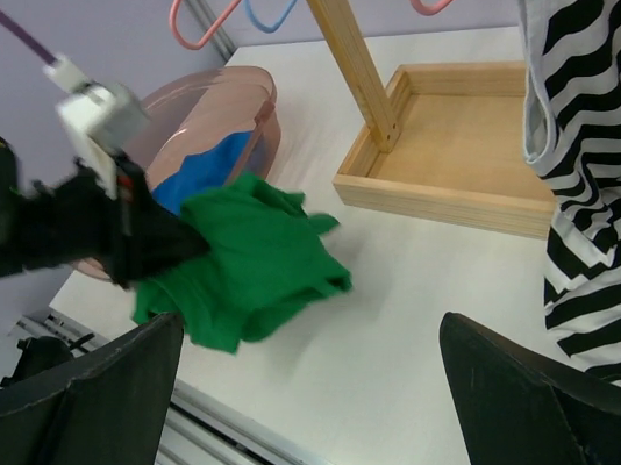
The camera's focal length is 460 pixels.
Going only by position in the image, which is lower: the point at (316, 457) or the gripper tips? The point at (316, 457)
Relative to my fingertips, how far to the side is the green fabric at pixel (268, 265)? Left 4.1 cm
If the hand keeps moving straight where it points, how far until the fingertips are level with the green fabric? 19.1 cm
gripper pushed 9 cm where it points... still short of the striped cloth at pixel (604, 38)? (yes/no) Yes
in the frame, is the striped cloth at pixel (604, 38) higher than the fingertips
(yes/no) Yes
